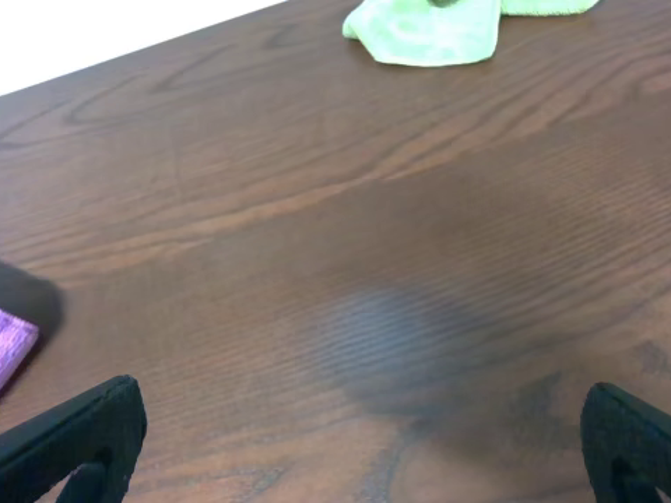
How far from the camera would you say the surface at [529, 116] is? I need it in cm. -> 36.7 centimetres
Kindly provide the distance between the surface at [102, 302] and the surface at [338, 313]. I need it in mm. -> 188 millimetres
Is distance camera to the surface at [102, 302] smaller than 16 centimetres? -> no
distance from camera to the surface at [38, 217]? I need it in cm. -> 43.2 centimetres
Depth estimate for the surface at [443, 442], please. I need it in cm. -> 24.2 centimetres
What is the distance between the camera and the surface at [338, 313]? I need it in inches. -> 11.9 inches
